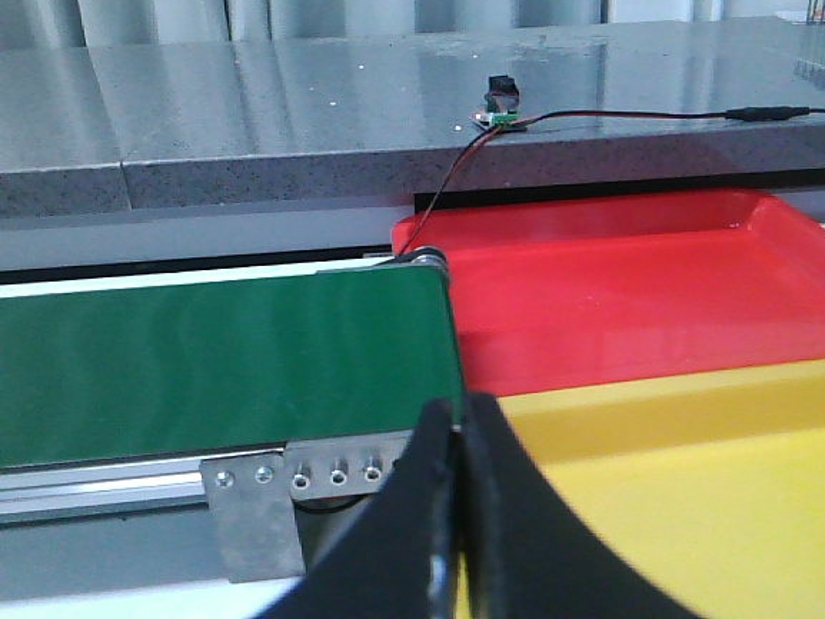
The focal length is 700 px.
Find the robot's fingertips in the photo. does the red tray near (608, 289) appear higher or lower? higher
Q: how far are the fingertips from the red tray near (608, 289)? ~16.9 in
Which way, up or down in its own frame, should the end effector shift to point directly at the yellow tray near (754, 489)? down
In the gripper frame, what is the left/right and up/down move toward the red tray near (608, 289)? right: 4.4 in, down: 5.4 in
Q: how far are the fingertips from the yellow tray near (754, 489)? ~11.1 in
